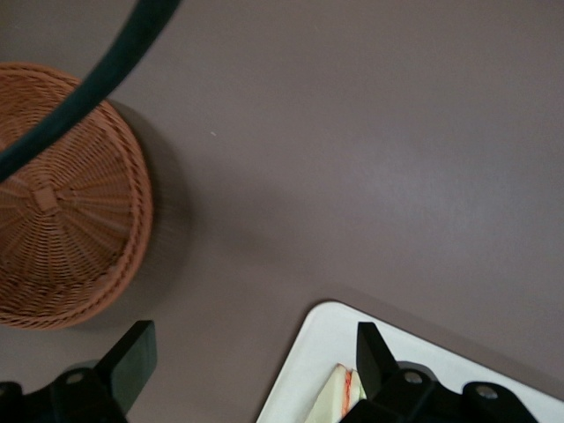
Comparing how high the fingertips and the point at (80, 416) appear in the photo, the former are higher.
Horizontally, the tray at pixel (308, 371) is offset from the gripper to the right.
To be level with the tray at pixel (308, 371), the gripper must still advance 23.3 cm.
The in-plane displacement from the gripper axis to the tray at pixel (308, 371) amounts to 4.4 cm right and 18.2 cm down.
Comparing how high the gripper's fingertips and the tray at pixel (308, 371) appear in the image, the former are higher.
